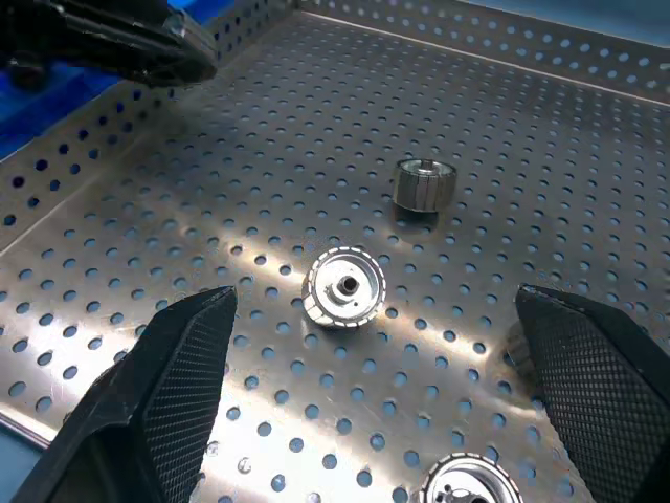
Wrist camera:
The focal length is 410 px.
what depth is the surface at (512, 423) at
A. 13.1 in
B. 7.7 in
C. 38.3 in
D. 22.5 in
B

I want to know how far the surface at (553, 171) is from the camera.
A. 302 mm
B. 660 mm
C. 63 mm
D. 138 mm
A

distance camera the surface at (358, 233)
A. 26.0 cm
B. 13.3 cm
A

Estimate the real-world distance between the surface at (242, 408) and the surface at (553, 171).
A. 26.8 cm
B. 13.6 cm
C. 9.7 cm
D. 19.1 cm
A

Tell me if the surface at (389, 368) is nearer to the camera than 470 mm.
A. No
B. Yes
B

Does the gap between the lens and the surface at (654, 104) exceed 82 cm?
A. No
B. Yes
A

